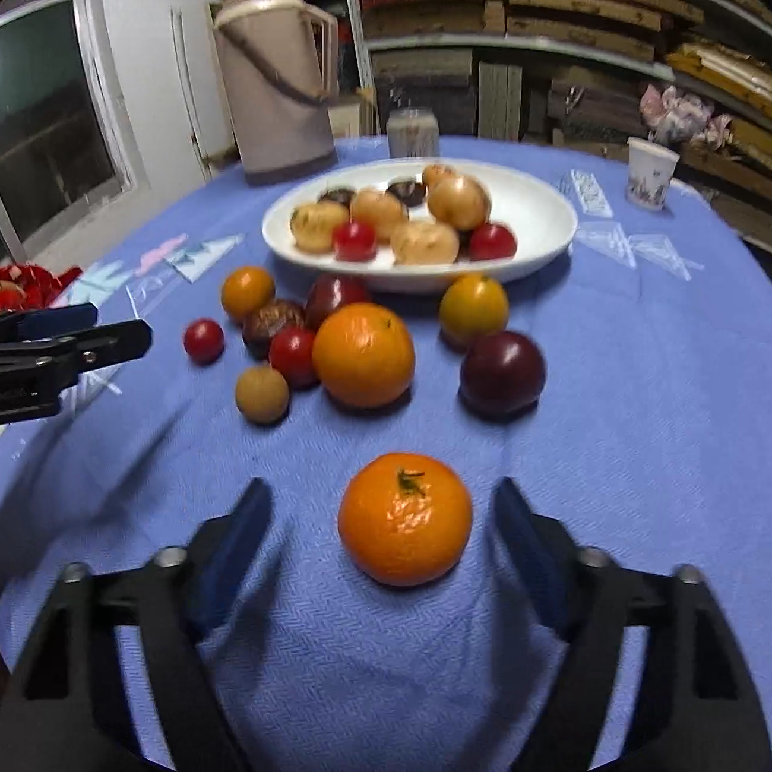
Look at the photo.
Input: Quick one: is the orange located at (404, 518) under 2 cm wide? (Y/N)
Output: N.
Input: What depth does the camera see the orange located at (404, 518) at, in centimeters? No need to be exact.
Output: 10 cm.
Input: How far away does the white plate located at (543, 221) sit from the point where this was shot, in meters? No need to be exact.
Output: 0.27 m.
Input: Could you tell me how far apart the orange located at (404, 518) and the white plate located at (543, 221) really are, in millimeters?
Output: 281 mm.
